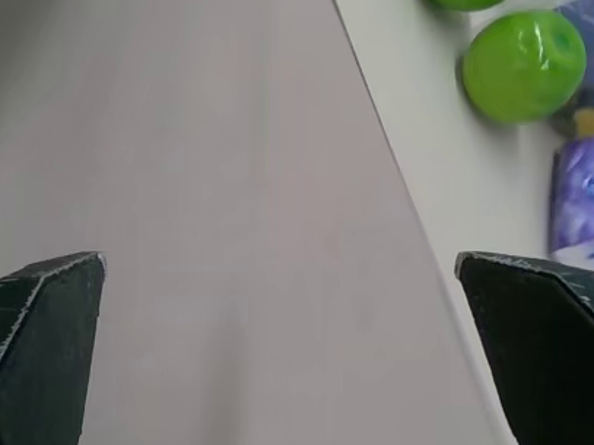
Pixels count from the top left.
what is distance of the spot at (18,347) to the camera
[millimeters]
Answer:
61mm
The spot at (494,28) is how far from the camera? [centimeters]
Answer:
40.3cm
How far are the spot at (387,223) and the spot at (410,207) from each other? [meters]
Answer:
0.030m
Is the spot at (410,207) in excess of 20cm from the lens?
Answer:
yes
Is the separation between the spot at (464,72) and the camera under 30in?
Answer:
yes
